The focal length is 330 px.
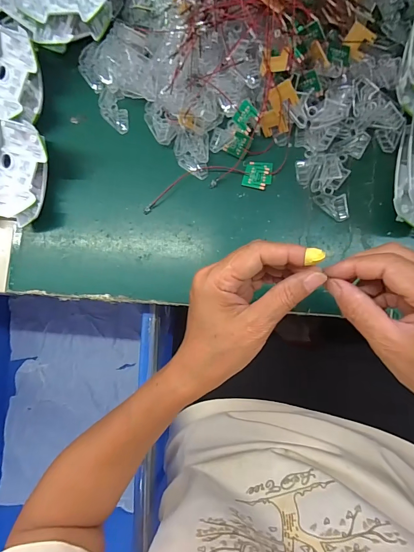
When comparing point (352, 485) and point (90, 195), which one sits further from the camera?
point (90, 195)

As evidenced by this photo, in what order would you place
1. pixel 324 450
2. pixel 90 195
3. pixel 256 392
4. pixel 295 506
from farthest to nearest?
pixel 256 392, pixel 90 195, pixel 324 450, pixel 295 506

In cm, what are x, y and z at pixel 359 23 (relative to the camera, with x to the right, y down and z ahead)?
(15.3, -25.4, 32.9)

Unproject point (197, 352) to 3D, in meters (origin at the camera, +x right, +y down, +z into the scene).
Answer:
(-0.007, 0.054, 0.230)

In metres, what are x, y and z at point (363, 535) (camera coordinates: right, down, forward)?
(0.121, 0.201, 0.253)

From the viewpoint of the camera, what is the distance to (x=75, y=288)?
1.250ft

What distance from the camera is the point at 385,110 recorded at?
336mm

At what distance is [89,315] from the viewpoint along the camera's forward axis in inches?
30.87

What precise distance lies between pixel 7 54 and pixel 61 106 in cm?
7.5

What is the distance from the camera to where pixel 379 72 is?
33.8cm

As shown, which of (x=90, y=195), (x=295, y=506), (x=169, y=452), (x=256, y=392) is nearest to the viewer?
(x=295, y=506)

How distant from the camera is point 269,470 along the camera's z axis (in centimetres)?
34.0

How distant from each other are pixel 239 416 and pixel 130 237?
26.5cm

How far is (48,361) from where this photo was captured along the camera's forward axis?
2.587ft

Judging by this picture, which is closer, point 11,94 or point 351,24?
point 351,24

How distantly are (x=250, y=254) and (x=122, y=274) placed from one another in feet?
0.648

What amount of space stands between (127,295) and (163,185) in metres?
0.132

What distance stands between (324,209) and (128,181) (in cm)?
22.4

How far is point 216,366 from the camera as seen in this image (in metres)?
0.225

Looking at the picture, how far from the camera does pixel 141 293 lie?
1.210ft

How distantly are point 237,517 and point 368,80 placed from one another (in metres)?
0.436

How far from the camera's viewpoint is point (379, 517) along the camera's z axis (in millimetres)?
264
